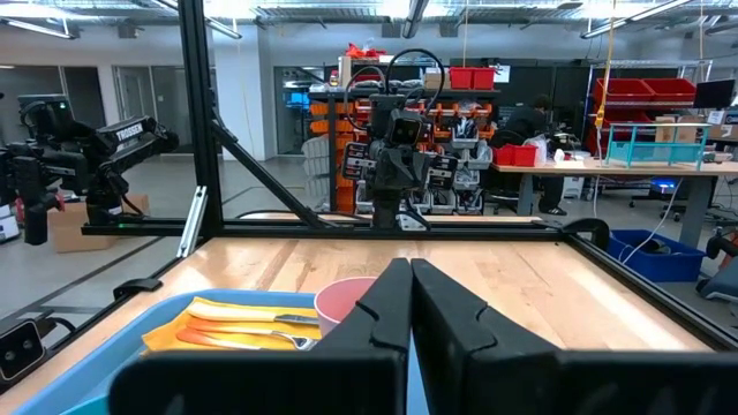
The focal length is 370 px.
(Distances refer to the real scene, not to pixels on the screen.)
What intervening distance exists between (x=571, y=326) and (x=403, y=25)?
497.8cm

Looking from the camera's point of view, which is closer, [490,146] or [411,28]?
[490,146]

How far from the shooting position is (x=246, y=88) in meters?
4.816

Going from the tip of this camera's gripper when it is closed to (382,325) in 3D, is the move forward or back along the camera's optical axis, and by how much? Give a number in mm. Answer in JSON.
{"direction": "back", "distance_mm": 43}

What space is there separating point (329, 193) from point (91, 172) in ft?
6.584

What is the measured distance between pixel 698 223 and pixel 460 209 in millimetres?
1760

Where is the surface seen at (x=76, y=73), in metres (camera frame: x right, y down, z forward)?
(-3.696, -1.709, 4.646)

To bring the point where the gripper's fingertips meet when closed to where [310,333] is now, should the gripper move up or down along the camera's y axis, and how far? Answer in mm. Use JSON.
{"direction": "down", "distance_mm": 120}

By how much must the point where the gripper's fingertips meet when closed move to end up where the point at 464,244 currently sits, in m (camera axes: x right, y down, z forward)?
(0.164, 0.049, 0.589)

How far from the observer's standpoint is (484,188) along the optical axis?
2.370 meters

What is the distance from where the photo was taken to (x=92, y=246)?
2701 mm

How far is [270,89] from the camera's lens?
4.871 meters

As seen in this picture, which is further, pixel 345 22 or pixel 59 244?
pixel 345 22

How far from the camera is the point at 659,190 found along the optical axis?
12.095 ft

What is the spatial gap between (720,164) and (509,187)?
1340mm

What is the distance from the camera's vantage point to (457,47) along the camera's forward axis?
15.271 feet

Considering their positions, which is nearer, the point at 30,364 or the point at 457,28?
the point at 30,364

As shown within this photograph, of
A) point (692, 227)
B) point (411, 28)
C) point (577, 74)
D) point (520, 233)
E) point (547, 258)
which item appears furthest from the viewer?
point (411, 28)

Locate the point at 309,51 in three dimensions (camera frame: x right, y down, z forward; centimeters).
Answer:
(-78.3, -202.8, 478.2)

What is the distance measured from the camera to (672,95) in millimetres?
3258

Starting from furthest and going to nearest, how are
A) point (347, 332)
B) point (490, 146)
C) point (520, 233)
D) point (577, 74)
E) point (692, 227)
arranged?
point (577, 74)
point (692, 227)
point (490, 146)
point (520, 233)
point (347, 332)

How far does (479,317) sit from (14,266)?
10.987 ft

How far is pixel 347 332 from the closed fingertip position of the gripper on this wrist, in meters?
0.048

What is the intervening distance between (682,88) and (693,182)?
128.8cm

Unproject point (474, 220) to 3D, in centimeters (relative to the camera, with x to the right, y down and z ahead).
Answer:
(22.5, 2.5, 81.0)

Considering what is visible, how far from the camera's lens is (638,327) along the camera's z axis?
43.8 centimetres

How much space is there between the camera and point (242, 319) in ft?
1.415
